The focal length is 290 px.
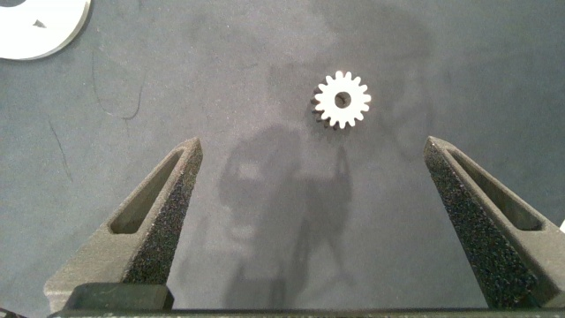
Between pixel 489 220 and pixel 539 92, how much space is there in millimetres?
307

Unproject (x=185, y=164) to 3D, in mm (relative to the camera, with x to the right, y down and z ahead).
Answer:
(-37, 2, 106)

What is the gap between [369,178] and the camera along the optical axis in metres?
0.29

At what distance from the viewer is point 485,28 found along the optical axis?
286 millimetres

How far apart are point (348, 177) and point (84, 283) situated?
255 mm

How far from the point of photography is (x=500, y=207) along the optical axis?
0.295 feet

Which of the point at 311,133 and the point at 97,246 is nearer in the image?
the point at 97,246

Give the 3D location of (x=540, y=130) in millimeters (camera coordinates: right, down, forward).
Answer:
(267, -31, 298)

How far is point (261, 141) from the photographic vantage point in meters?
0.29

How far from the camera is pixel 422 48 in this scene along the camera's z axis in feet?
0.93

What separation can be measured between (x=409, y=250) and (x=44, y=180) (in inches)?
14.91

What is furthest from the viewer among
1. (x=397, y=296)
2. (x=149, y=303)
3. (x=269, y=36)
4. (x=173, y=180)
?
(x=397, y=296)

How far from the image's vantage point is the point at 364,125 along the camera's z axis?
0.950 ft

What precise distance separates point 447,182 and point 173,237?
10.0 cm

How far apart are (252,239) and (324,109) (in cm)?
15.0

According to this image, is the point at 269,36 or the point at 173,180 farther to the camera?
the point at 269,36

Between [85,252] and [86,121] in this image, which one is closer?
[85,252]

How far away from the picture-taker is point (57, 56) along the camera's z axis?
0.27 meters

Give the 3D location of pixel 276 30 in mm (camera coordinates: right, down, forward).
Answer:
(-9, -125, 277)

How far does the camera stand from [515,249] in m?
0.07

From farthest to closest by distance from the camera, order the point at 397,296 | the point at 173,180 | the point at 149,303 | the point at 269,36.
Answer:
the point at 397,296
the point at 269,36
the point at 173,180
the point at 149,303

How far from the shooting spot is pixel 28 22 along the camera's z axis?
0.840 feet

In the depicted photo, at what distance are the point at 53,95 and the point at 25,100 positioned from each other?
0.03 metres
